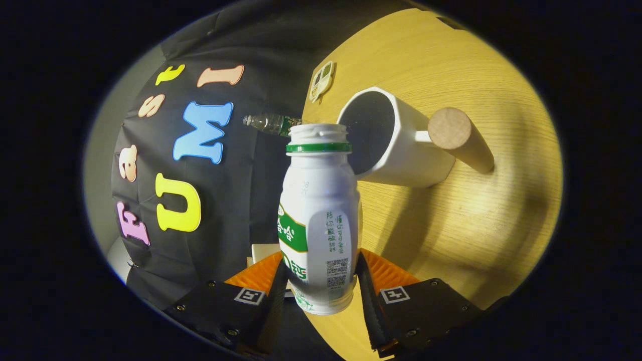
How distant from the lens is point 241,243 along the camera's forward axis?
0.666 metres

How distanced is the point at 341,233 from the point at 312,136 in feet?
0.206

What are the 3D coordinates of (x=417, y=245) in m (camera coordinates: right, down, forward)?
(0.098, 0.073, 0.148)

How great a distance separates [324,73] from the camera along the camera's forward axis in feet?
1.383

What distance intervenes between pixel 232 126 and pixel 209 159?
0.675ft

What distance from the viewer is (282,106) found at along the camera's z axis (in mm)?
723

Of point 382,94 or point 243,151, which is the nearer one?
point 382,94

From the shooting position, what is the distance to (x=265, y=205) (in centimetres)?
71.2

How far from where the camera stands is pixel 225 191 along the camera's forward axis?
0.640 metres

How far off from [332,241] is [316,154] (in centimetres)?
5.5

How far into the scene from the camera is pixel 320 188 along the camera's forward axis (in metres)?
0.084

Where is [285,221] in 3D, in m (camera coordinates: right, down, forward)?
(-0.024, 0.023, 0.092)

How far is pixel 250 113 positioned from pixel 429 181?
2.684ft

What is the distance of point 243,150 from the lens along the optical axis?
0.666 m

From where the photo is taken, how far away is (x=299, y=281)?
0.099 m

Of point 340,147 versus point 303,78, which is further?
point 303,78

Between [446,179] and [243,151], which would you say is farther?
[243,151]

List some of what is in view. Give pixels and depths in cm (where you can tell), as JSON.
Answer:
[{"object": "white juice bottle", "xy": [319, 215], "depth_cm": 8.4}, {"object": "white cup", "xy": [396, 145], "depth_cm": 8.1}, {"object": "wooden table", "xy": [481, 215]}, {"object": "round wooden handle", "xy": [459, 138], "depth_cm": 4.2}, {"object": "clear plastic bottle", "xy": [271, 123]}]
